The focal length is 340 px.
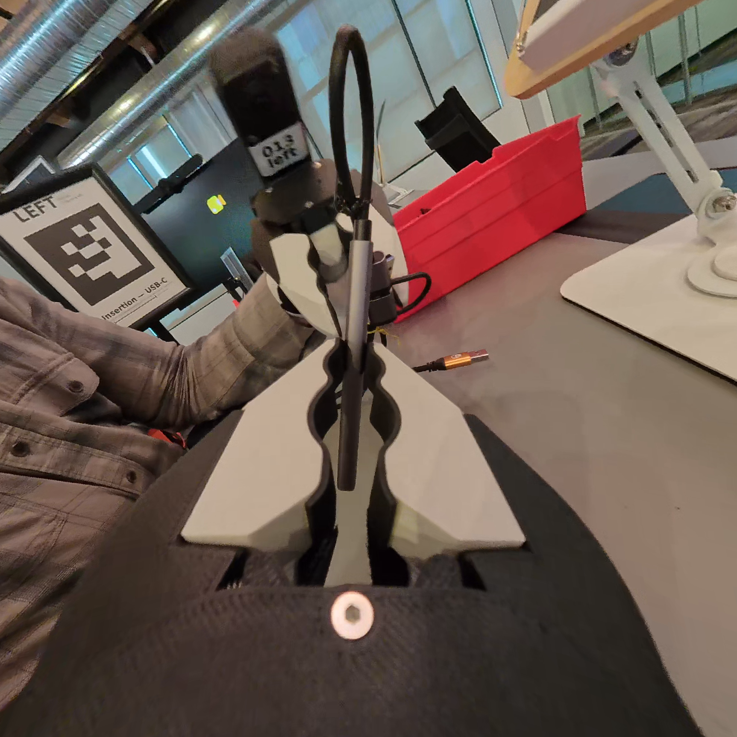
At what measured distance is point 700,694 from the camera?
0.332ft

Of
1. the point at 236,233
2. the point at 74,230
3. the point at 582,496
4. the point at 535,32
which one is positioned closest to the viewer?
the point at 582,496

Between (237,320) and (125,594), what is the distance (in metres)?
0.37

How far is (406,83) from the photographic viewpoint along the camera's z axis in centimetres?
443.6

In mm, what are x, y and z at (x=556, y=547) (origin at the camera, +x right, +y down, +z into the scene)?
(34, 33, 64)

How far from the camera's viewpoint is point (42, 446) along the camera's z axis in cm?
28.9

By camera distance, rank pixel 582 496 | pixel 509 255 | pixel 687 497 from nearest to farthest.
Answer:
pixel 687 497 → pixel 582 496 → pixel 509 255

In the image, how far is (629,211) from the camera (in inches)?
15.06

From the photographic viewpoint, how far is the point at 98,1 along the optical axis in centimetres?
233.3

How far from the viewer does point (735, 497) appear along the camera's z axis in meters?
0.14

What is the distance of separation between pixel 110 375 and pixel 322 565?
366 millimetres

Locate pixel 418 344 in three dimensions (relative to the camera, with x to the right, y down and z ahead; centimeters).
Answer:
(5.3, -2.5, 38.4)

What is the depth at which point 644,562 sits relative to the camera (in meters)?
0.13

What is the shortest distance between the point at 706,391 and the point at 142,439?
1.527 ft

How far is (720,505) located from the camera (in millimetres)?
136

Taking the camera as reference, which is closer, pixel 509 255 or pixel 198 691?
pixel 198 691

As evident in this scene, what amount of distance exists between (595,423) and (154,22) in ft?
17.76

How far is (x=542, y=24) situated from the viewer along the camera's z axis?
208mm

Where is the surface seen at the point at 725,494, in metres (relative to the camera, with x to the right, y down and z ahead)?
(0.137, 0.049, 0.138)

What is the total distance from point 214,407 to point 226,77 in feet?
1.15

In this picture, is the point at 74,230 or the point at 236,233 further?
the point at 236,233

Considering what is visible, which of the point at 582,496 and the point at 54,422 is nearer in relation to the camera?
the point at 582,496

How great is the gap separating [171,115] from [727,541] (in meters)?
5.63
